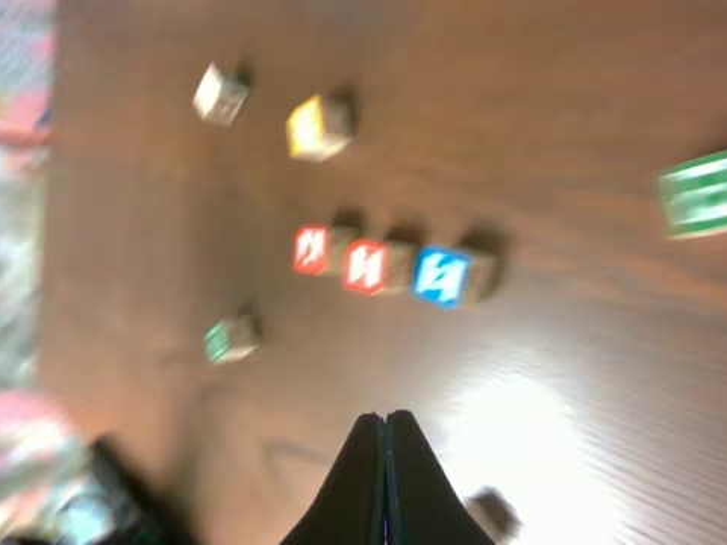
Taking depth into account, what's the distance between point (85,144) and point (465,88)?
640 mm

How far off is point (85,144) from whoever took this picture?
726 mm

How far does point (114,412) lie from the point of view of this shot?
677 mm

